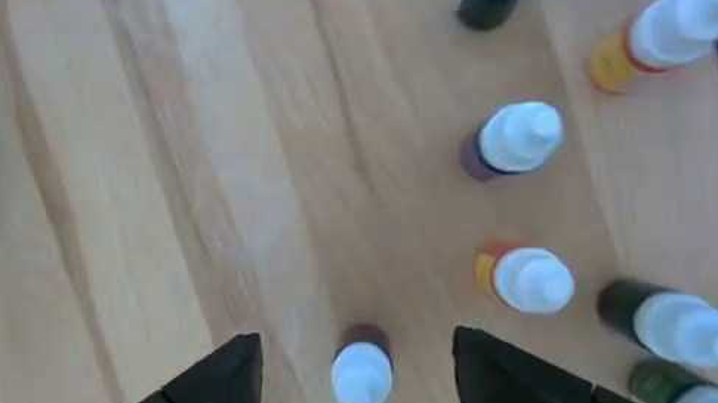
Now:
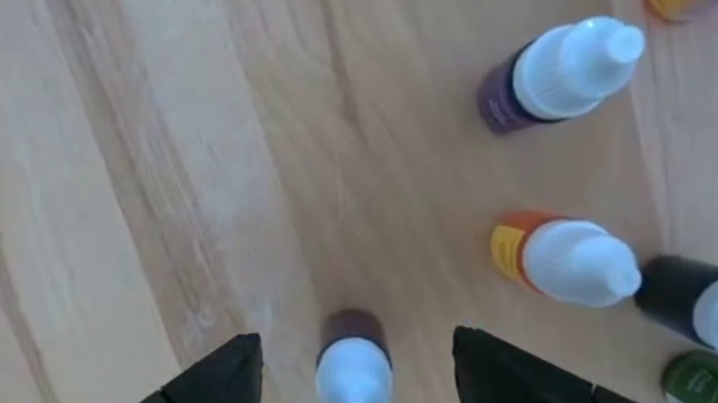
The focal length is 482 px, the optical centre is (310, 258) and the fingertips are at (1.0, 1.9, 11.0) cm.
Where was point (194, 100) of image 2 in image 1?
[239, 159]
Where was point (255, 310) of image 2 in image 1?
[285, 324]
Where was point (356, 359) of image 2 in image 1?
[363, 361]
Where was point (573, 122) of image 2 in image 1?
[529, 174]
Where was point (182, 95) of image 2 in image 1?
[230, 155]
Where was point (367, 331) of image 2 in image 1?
[372, 337]
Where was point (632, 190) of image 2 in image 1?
[590, 225]
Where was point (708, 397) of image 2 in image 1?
[659, 394]
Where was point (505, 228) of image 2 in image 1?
[483, 255]
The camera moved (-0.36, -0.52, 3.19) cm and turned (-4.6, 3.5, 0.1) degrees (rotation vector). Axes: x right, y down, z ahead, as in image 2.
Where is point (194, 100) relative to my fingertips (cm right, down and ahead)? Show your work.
In image 1: (239, 159)
Lens distortion: small, but the point shifts too little to triangulate reliably
Depth ≈ 12.7 cm
Right of the camera = (x − centre x) × depth ÷ focal length = (194 − 310) × 12.7 ÷ 482 = -3.1 cm
Down from the camera = (y − centre y) × depth ÷ focal length = (100 − 258) × 12.7 ÷ 482 = -4.2 cm
From the fingertips = (right, down, depth) − fingertips = (-3.1, -4.2, 12.7) − (1.0, 1.9, 11.0) = (-4.1, -6.1, 1.7) cm
Between the fingers? no
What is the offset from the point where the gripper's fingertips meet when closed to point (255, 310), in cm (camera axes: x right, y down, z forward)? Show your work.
In image 1: (285, 324)
Lens distortion: small
Corrected for the turn = (285, 324) rotated by (4.6, -3.5, -0.1) degrees = (256, 285)
Parallax in y = 285 − 310 = -25 px
Pixels from centre = 285 − 258 = 27 px
Depth = (focal length × move down − pixels from centre × move ahead) ÷ parallax = (482 × (-0.52) − 27 × 3.19) ÷ (-25) = (-250.64 − 86.13) ÷ (-25) = -336.77 ÷ (-25) = 13.5 cm
Right of the camera = (x − centre x) × depth ÷ focal length = (255 − 310) × 13.5 ÷ 482 = -1.5 cm
Down from the camera = (y − centre y) × depth ÷ focal length = (310 − 258) × 13.5 ÷ 482 = 1.5 cm
From the fingertips = (right, down, depth) − fingertips = (-1.5, 1.5, 13.5) − (1.0, 1.9, 11.0) = (-2.5, -0.4, 2.5) cm
Between the fingers? no
